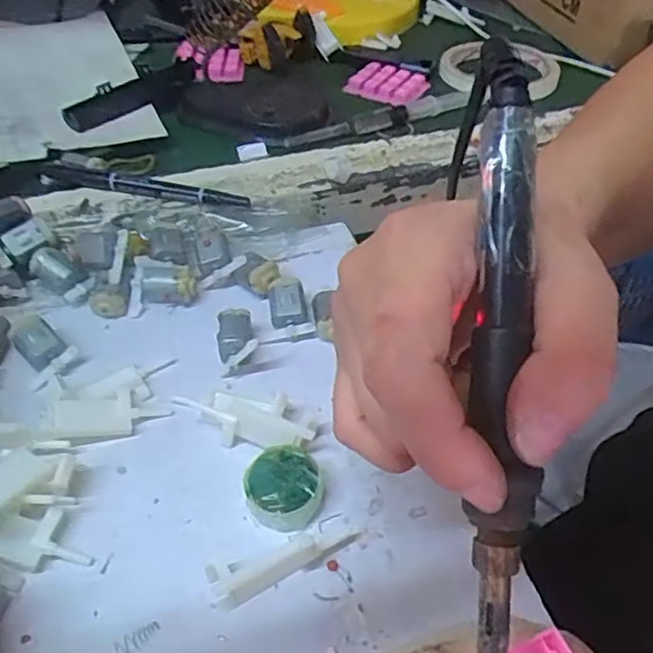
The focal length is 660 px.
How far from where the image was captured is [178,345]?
34.8 cm

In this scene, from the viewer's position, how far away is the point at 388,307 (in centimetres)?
16.7

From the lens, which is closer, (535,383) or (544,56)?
(535,383)

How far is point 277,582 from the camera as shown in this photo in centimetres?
26.4

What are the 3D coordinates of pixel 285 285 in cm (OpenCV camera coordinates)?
(-2.2, -2.2, 35.7)

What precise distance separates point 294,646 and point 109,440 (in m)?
0.126

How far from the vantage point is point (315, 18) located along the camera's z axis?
0.577 metres

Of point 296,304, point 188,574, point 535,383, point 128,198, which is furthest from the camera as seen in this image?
point 128,198

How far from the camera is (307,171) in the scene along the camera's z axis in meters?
0.435

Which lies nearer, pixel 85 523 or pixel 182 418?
pixel 85 523

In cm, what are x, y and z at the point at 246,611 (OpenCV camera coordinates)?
(-3.1, 11.1, 25.5)

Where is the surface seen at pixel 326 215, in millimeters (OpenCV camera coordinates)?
(0, -75, 443)

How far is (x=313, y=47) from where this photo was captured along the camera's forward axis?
1.869 ft

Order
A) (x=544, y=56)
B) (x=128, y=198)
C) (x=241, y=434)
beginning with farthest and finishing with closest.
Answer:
(x=544, y=56) → (x=128, y=198) → (x=241, y=434)

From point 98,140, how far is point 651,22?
454 millimetres

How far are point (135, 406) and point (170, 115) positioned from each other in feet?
0.893

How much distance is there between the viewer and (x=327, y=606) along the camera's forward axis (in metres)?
0.256

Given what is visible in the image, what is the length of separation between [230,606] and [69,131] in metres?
0.340

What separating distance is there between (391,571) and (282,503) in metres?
0.052

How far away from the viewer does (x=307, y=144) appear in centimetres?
47.3

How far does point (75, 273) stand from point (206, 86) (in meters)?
0.218

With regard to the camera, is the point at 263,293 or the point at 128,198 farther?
the point at 128,198

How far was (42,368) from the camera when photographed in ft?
1.080
